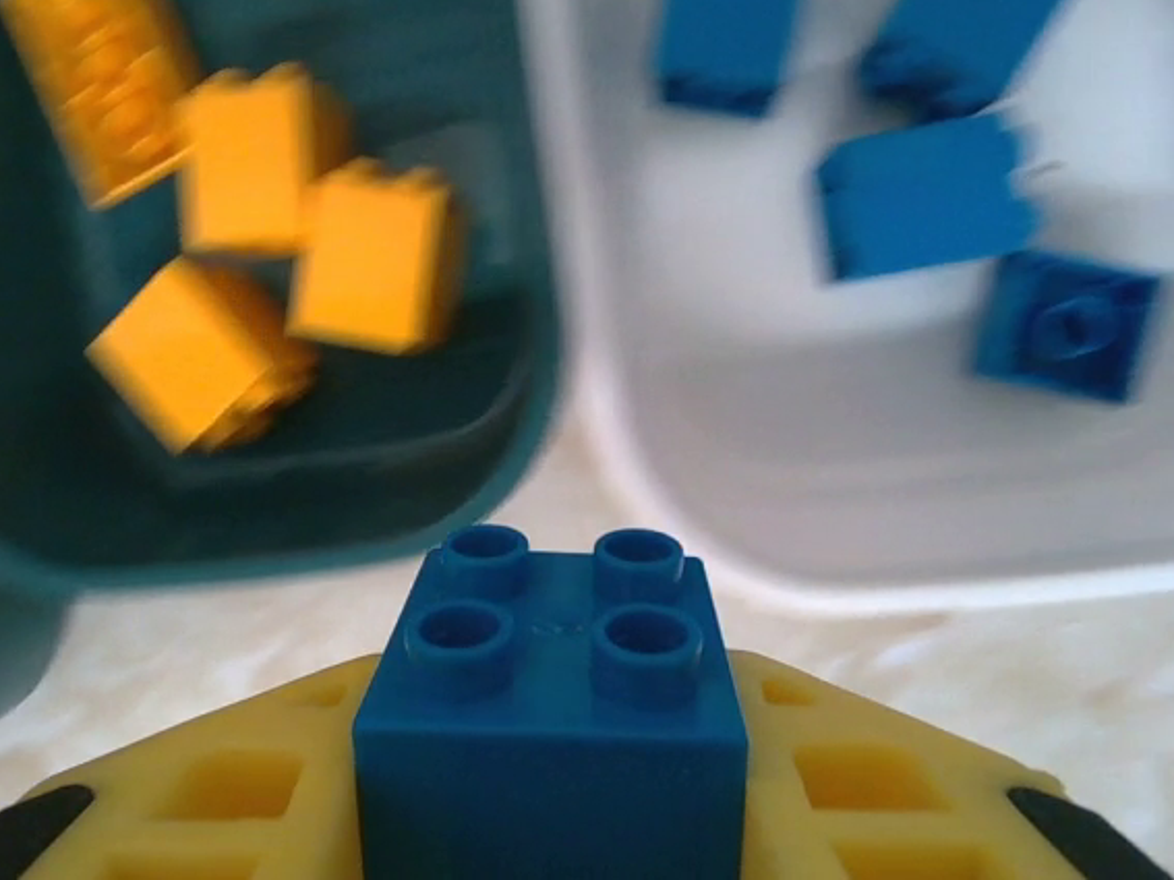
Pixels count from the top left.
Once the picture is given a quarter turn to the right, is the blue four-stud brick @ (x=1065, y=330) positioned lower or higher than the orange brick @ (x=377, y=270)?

lower

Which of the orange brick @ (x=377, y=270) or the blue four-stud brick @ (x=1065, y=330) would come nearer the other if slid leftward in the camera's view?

the blue four-stud brick

